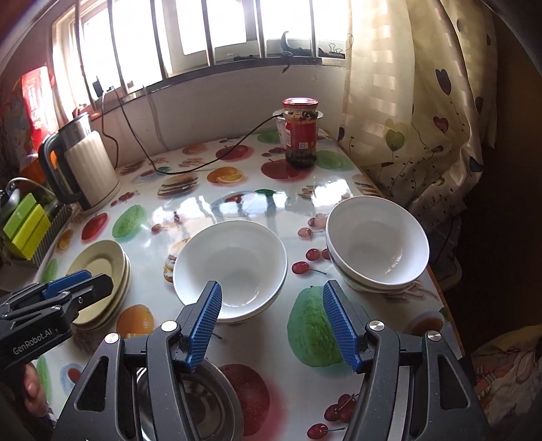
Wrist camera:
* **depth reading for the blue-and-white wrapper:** Not in frame.
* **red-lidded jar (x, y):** (301, 132)
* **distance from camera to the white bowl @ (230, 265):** 9 inches.
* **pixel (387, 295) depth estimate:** 8 inches.
